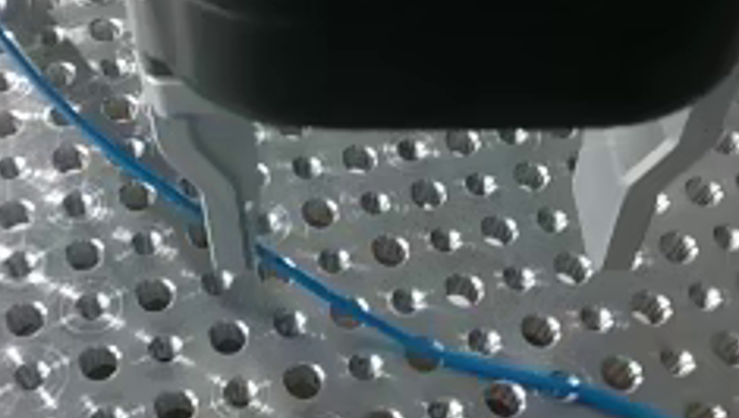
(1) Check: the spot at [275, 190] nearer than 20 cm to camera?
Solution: no
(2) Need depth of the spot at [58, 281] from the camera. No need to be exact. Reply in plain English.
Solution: Close to 22 cm.
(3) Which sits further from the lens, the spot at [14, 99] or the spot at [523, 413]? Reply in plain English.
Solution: Looks like the spot at [14, 99].
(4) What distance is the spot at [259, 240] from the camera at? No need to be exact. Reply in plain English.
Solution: That's 23 cm.
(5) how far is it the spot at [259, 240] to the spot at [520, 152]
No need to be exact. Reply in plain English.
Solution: I get 7 cm.
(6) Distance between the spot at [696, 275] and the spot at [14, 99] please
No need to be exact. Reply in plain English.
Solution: Looks like 18 cm.
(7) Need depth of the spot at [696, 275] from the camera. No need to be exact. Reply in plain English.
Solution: Approximately 24 cm.
